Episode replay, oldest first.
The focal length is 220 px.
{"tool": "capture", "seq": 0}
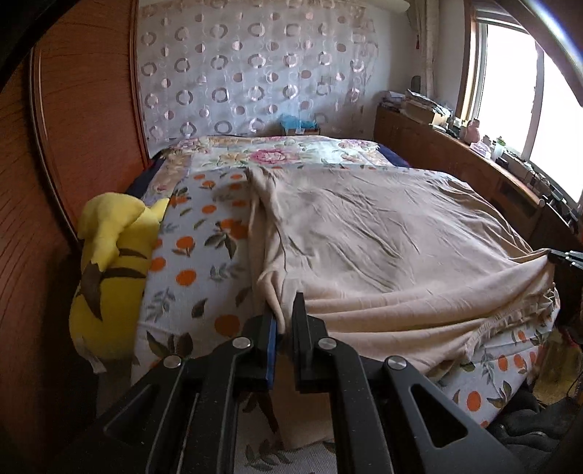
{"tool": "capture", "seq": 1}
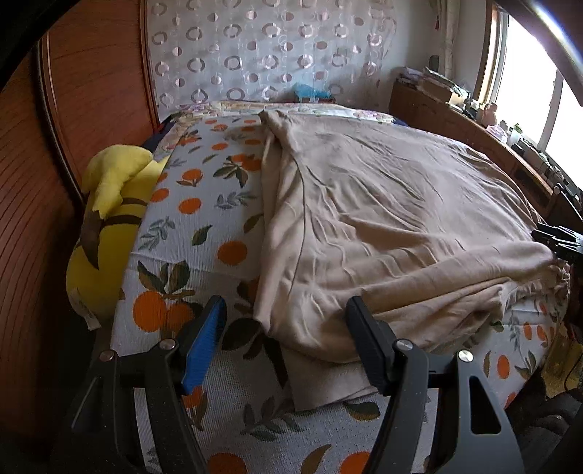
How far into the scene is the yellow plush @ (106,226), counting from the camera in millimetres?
256 mm.

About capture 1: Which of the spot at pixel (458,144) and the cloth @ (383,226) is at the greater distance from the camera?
The spot at pixel (458,144).

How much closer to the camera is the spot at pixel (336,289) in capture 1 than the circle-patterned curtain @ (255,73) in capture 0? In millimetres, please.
1308 mm.

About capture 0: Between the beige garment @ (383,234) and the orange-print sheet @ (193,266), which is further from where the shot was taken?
The beige garment.

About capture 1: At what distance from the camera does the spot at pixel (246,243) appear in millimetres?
151 mm.

